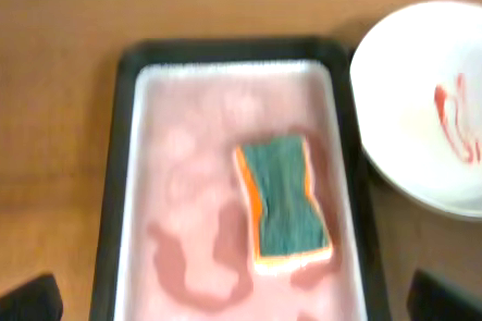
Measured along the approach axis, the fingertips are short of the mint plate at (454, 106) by 0.23m.
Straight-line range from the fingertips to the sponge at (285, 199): 0.17m.
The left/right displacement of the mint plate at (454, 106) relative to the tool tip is 0.19m right.
